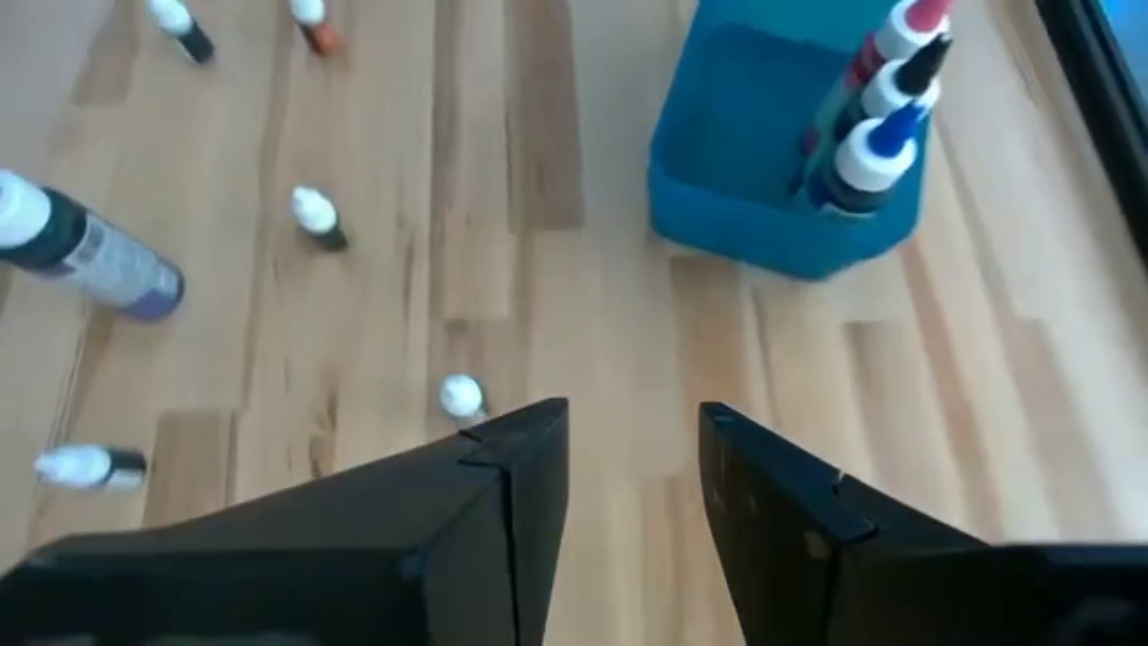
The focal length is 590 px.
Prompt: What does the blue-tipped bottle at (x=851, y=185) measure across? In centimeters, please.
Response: 3 cm.

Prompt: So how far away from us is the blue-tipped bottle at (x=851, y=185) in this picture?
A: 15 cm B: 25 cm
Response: B

